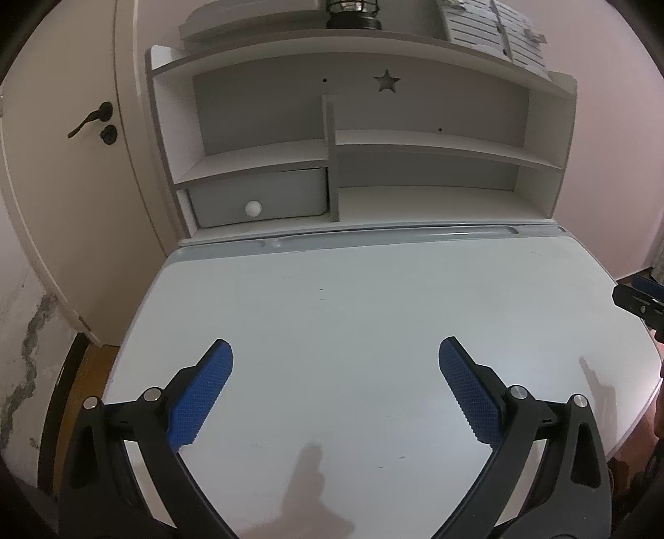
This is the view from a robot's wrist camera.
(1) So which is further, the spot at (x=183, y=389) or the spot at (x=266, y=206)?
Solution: My answer is the spot at (x=266, y=206).
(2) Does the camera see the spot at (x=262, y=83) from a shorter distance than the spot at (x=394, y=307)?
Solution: Nope.
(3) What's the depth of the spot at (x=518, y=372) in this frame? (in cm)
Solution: The camera is 18.3cm from the spot at (x=518, y=372).
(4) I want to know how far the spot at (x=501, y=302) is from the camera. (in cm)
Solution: About 25.4cm.
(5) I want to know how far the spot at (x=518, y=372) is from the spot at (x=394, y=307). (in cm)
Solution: They're about 15.1cm apart.
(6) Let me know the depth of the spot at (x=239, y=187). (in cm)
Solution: 36.2cm or so.
